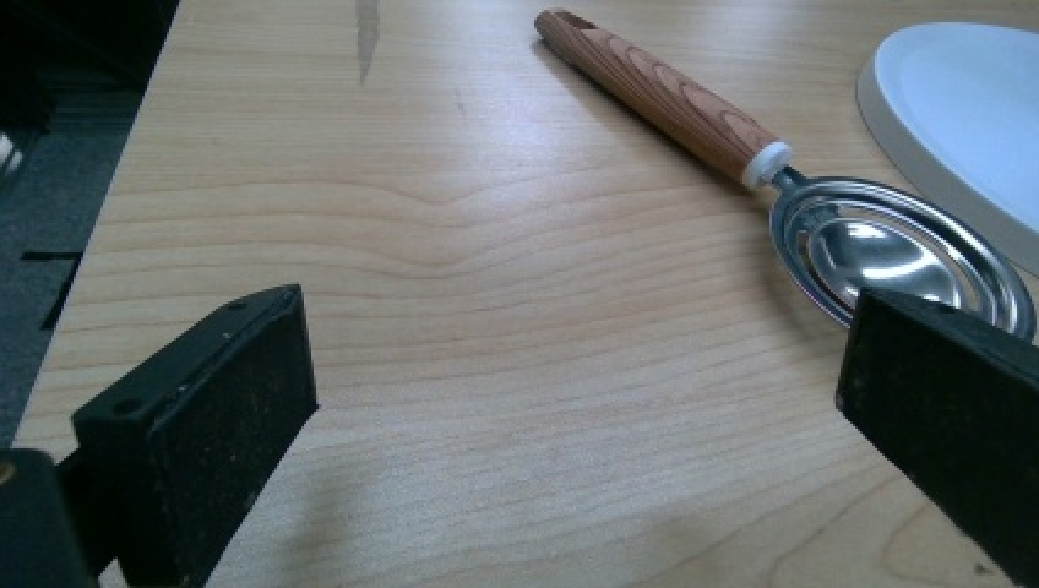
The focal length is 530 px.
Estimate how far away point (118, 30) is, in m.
0.968
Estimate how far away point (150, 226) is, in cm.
14.2
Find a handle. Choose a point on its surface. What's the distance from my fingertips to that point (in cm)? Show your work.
Where the fingertips would meet: pixel (566, 303), depth ≈ 11.2 cm
Handle: pixel (697, 118), depth ≈ 18.0 cm
Ahead = object depth − fingertip depth = 18.0 − 11.2 = 6.8 cm
Right of the fingertips ≈ 5.0 cm
Down from the fingertips ≈ -6.1 cm
Distance = √(ahead² + right² + down²) = √(6.8² + 5.0² + (-6.1)²) = 10.4 cm
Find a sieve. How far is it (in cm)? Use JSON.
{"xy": [861, 236], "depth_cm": 16.1}
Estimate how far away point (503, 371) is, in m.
0.129
